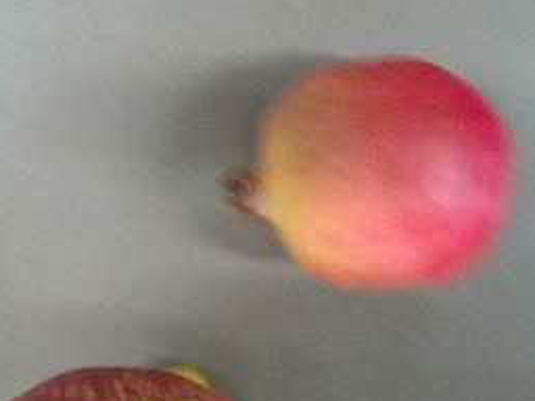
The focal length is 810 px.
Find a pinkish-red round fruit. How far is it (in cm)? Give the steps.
Location: (383, 176)
Edges: (270, 110), (498, 239)
Span in pixels = sqrt((498 - 270)^2 + (239 - 110)^2) = 262 px
Actual span ≈ 7.8 cm
Depth = focal length * actual span / span in pixels = 810 * 7.8 / 262 = 24.1 cm
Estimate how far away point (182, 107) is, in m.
0.291
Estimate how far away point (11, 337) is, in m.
0.306
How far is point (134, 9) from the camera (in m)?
0.285
